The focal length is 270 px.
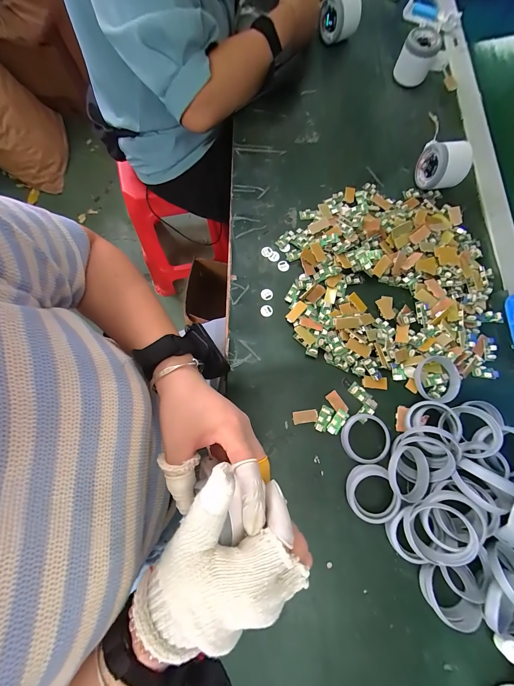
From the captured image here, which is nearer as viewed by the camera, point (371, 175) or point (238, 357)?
point (238, 357)

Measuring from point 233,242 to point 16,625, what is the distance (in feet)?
1.380

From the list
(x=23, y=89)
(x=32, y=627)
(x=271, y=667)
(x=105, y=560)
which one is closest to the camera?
(x=32, y=627)

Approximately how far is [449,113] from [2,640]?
90.7 cm

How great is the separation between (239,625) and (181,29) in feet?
2.378

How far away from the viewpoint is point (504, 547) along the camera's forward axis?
0.988 feet

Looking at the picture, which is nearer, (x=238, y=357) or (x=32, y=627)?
(x=32, y=627)

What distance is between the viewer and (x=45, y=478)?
171 mm

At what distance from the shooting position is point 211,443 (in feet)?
0.746

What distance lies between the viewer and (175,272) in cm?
108.7

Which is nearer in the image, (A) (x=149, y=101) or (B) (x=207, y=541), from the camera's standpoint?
(B) (x=207, y=541)

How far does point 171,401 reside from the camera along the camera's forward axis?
0.797 feet

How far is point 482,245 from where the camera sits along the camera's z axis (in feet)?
1.436

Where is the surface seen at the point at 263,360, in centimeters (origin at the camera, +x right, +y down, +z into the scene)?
(0.9, 2.4, 35.1)

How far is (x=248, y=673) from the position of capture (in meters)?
0.269

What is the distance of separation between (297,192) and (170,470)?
43.7 centimetres

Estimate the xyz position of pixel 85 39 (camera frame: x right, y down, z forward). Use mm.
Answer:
(-297, -524, 484)

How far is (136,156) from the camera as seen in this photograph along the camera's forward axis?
66.0cm

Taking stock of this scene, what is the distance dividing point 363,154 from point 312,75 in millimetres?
202

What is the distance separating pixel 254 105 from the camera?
495 millimetres

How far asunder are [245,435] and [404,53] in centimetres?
76.8

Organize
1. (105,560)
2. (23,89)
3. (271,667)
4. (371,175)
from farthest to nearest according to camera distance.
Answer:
(23,89), (371,175), (271,667), (105,560)

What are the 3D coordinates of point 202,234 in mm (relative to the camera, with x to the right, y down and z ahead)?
(-271, -530, 1342)
